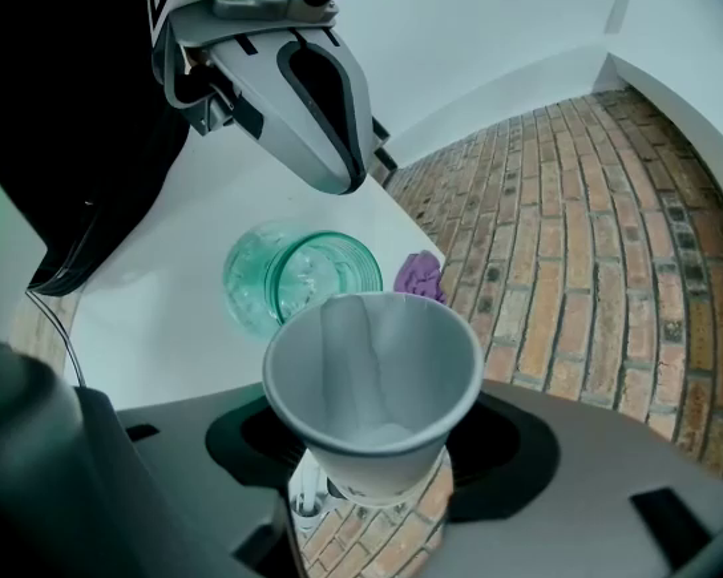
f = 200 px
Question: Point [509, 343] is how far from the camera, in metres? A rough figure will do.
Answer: About 0.31 metres.

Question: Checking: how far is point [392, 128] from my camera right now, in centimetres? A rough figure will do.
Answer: About 108 centimetres.

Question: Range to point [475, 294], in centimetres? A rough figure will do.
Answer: About 41 centimetres.

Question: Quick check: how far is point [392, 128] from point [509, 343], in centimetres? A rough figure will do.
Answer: About 140 centimetres.

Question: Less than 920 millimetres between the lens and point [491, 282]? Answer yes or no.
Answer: Yes.

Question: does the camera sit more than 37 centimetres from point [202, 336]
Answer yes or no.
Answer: No.

